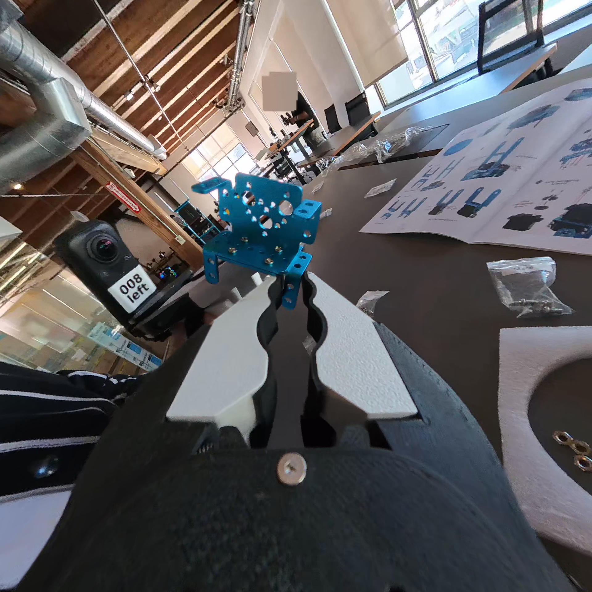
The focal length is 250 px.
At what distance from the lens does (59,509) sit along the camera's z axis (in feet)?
0.497

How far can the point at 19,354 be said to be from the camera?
2.284m

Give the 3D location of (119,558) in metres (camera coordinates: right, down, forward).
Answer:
(-0.028, 0.042, 0.040)

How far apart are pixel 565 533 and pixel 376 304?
213mm

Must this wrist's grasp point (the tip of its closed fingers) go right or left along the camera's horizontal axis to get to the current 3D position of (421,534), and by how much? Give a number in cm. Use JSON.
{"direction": "right", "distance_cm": 2.3}

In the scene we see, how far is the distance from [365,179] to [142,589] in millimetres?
711

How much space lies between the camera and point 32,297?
2846 mm

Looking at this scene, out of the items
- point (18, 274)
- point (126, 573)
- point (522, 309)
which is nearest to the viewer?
point (126, 573)

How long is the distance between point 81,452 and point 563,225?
0.497 metres

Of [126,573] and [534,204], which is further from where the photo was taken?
[534,204]

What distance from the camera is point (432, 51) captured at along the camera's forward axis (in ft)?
11.257

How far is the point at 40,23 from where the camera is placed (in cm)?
242.1

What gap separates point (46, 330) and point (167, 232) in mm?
1795

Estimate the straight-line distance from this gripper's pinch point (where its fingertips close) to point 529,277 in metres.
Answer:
0.183

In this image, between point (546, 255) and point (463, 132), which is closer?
point (546, 255)

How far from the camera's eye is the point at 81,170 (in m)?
4.980

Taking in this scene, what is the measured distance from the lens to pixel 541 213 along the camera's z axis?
24.2cm

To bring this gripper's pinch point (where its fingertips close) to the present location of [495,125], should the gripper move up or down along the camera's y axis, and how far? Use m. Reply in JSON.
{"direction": "up", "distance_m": 0.261}

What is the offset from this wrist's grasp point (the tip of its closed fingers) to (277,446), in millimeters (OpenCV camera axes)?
(-17, 164, 97)

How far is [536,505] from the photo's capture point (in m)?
0.120

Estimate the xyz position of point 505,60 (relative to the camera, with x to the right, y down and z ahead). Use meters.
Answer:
(1.623, -1.823, 1.921)

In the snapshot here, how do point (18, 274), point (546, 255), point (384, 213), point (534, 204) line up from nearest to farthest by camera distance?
1. point (546, 255)
2. point (534, 204)
3. point (384, 213)
4. point (18, 274)

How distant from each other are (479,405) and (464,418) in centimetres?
14.4

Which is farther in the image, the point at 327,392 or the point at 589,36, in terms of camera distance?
the point at 589,36

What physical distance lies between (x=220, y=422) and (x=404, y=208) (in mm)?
436

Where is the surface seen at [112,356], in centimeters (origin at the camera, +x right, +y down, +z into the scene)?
(-231.5, 75.9, 312.6)

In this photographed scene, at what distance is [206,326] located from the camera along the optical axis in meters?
0.094
